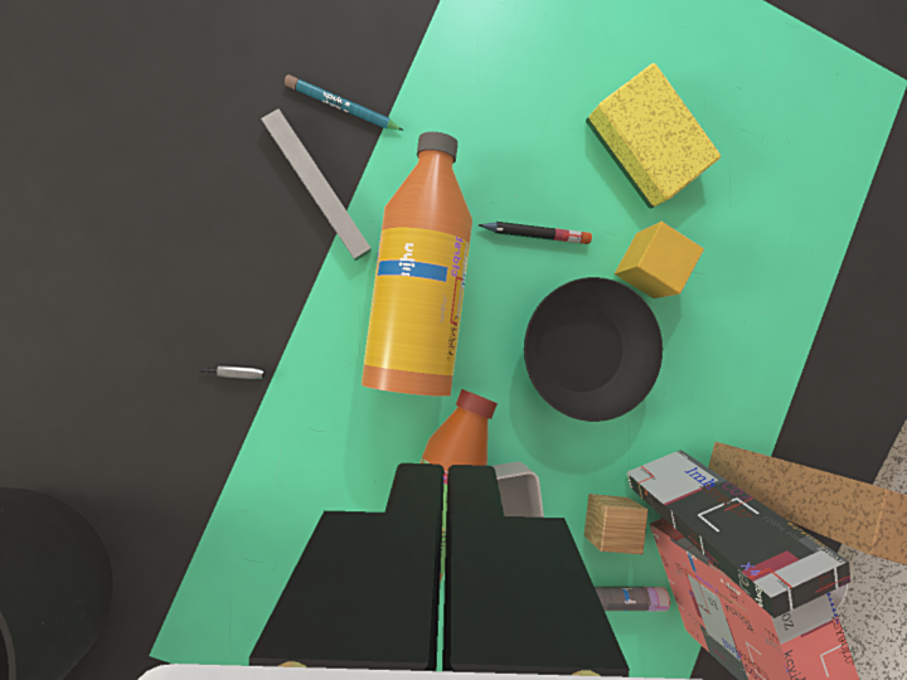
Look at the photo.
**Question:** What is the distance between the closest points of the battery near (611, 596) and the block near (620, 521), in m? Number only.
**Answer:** 0.04

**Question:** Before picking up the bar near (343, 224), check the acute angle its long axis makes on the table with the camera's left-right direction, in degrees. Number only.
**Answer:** 56

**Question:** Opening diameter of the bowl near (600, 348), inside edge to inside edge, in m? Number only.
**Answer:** 0.11

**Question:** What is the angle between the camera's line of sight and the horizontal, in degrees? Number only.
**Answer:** 82

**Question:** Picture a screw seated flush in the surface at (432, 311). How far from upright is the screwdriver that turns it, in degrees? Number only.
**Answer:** 17

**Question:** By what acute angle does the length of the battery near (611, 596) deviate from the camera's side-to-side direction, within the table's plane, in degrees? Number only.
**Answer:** 4

